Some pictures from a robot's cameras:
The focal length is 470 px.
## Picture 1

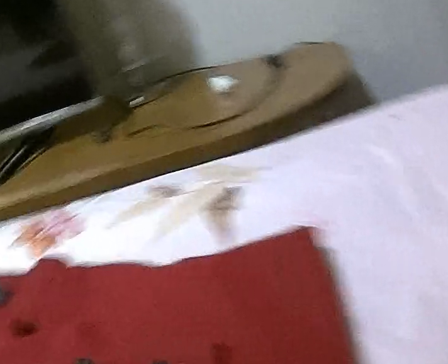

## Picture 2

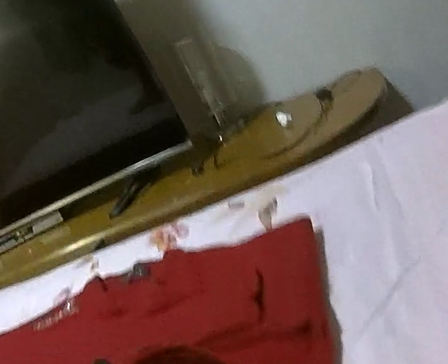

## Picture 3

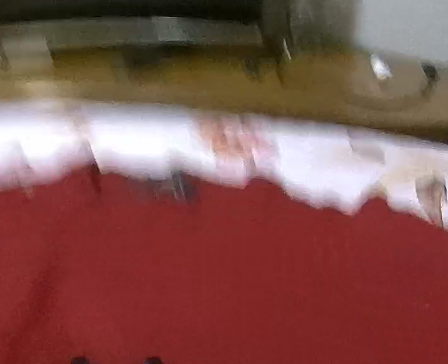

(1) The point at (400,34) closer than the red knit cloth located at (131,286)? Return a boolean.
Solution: False
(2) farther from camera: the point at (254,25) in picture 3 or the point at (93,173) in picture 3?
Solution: The point at (254,25) in picture 3
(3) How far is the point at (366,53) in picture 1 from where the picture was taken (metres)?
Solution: 1.12 m
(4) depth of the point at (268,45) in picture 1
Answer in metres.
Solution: 1.08 m
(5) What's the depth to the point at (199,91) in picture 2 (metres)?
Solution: 1.16 m
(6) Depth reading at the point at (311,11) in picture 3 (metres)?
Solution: 0.89 m
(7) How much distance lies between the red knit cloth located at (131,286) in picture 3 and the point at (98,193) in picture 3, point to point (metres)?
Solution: 0.10 m
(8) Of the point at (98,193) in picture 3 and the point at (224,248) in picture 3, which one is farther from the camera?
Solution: The point at (98,193) in picture 3
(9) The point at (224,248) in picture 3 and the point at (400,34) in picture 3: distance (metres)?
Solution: 0.95 m
